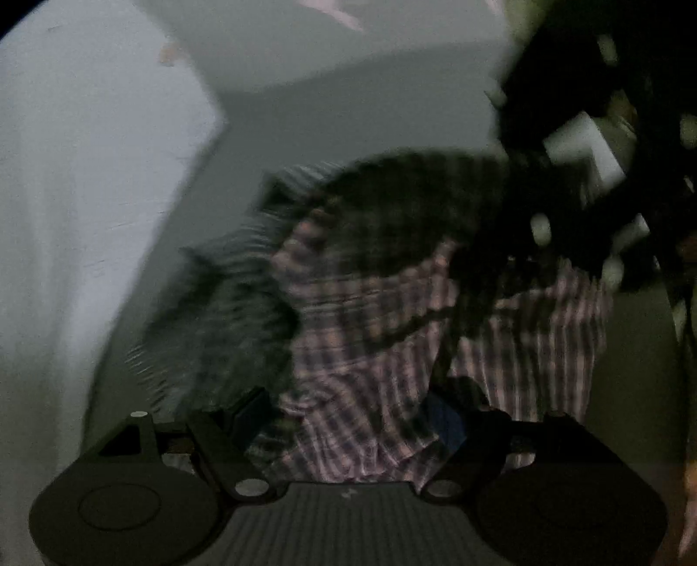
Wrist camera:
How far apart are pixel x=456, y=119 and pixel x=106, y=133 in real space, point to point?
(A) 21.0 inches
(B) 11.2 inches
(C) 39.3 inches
(A)

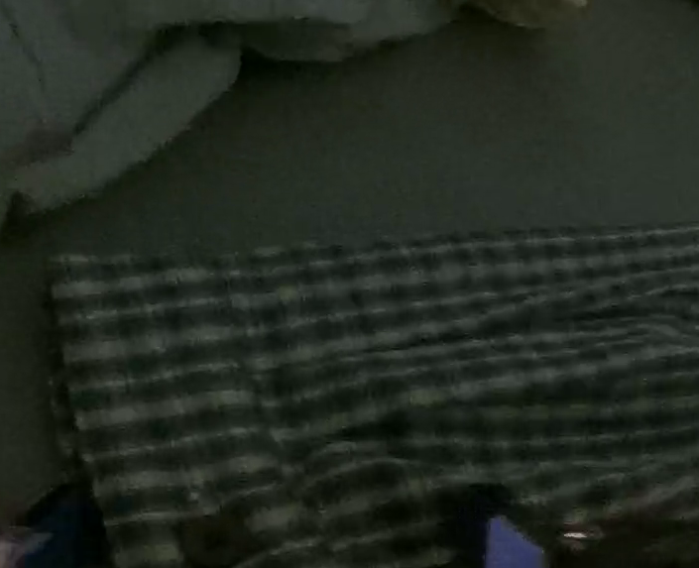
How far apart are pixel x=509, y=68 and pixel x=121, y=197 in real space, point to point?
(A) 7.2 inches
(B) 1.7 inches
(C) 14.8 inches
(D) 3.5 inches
(A)

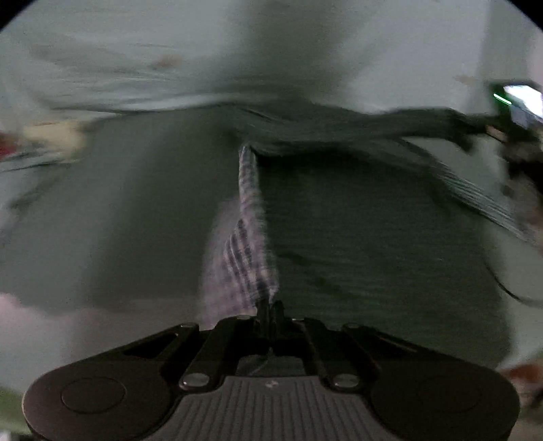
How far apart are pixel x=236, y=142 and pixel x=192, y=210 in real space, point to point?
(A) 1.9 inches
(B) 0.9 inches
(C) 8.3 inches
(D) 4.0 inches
(C)

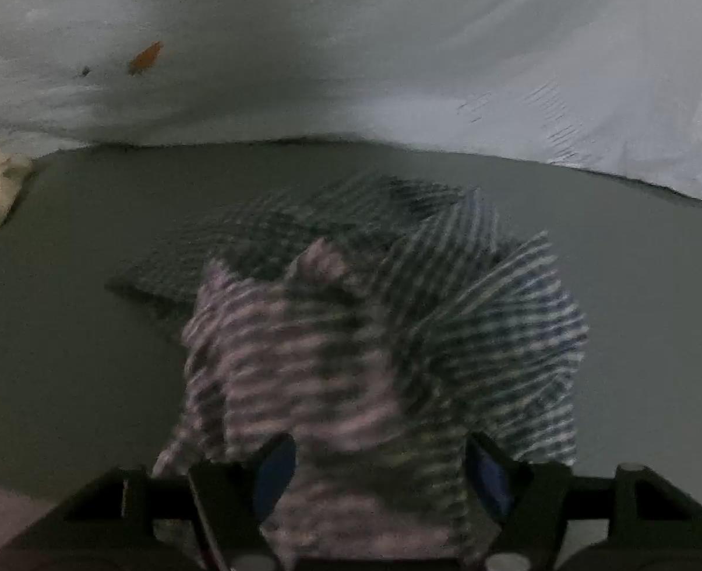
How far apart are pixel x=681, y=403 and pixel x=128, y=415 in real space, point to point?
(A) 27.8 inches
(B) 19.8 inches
(B)

